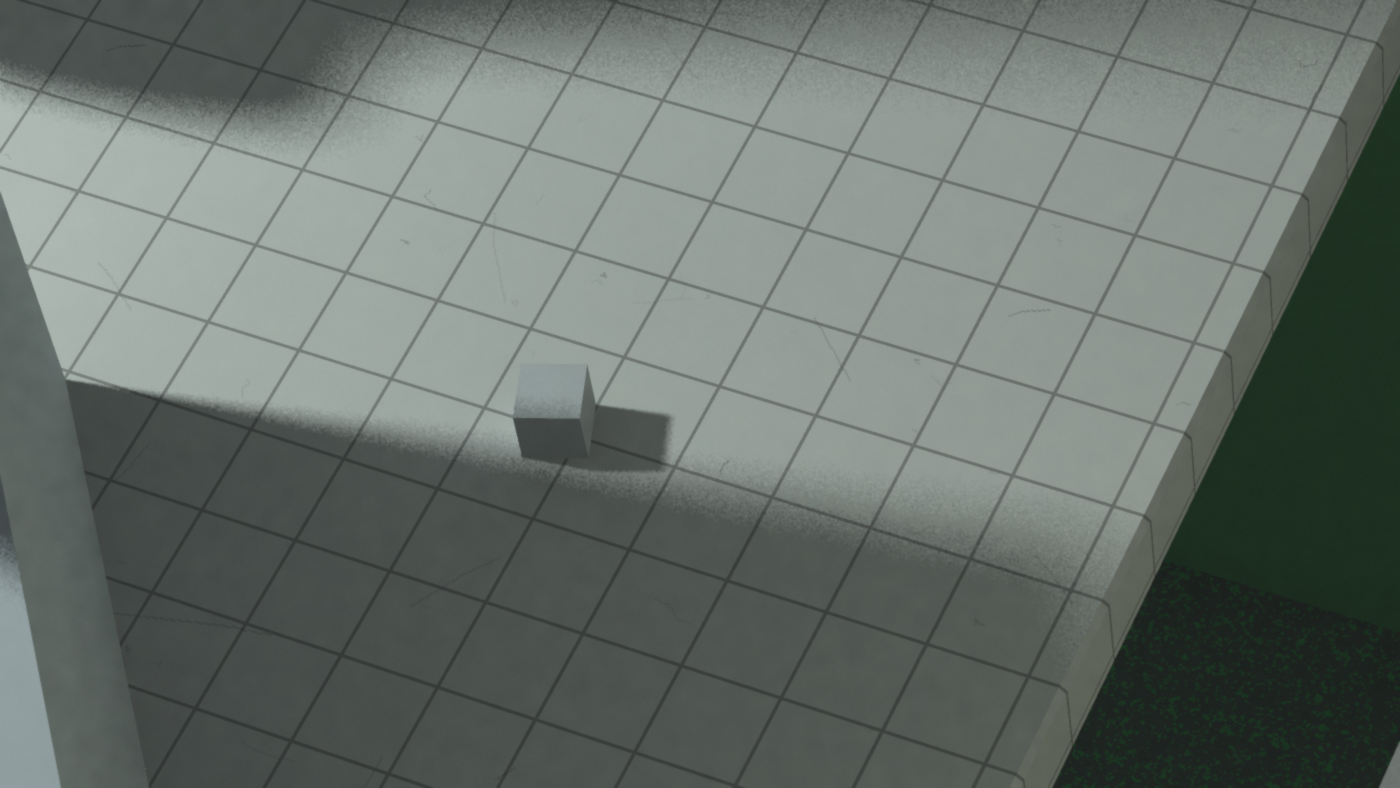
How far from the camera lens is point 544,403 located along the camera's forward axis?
4.875 feet

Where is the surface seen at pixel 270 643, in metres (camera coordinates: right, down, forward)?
(-0.117, 0.068, 1.471)

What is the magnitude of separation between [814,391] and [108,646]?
8.36 inches

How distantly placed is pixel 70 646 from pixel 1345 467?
125.8 cm

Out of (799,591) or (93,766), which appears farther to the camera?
(799,591)

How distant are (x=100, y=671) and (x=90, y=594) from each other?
4.0 centimetres

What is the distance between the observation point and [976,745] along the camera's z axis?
4.677 ft

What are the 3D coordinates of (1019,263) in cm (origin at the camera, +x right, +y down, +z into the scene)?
(9.0, -3.7, 152.0)

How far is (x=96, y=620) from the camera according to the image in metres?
1.411

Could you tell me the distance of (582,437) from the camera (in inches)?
58.60

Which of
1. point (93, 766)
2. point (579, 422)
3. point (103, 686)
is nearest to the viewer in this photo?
point (93, 766)

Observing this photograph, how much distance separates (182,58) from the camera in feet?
5.255

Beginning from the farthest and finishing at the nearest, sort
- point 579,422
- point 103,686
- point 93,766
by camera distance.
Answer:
point 579,422
point 103,686
point 93,766

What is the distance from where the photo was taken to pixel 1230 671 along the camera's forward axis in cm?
256.3

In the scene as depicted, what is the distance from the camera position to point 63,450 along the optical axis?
4.764 ft

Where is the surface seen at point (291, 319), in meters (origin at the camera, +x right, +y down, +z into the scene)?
(-0.116, -0.021, 1.538)

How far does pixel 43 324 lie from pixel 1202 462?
32.4cm

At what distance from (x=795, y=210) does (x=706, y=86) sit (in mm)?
55

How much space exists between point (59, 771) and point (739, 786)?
0.289m

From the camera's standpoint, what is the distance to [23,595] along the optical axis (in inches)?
47.45

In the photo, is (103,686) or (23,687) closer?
(23,687)

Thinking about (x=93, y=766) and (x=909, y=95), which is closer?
(x=93, y=766)

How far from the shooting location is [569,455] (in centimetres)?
149.6
